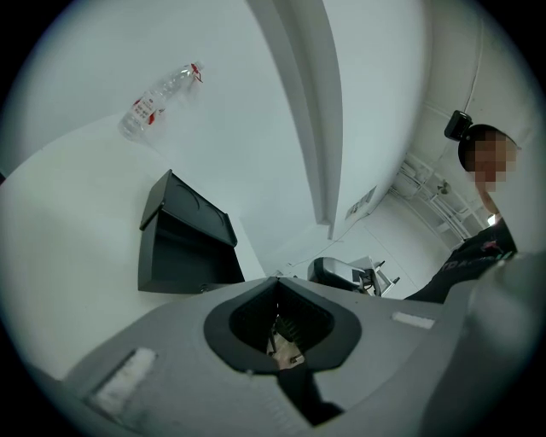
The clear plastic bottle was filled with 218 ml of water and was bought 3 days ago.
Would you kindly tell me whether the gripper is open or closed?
I can't tell for sure, because its jaws aren't clearly visible.

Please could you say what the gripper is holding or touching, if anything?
Nothing that can be clearly seen

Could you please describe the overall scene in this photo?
A fisheye view shows a white table with a clear plastic bottle lying on it and an open black box nearby. A grey device with a dark opening fills the lower part of the view. A person in dark clothing is at the right, in a room with white walls.

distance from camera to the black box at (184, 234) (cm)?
Approximately 25.5 cm.

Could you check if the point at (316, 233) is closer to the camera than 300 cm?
Yes.

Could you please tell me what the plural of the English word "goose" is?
Geese

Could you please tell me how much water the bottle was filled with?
218 ml

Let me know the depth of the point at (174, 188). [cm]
Roughly 24.9 cm from the viewpoint.

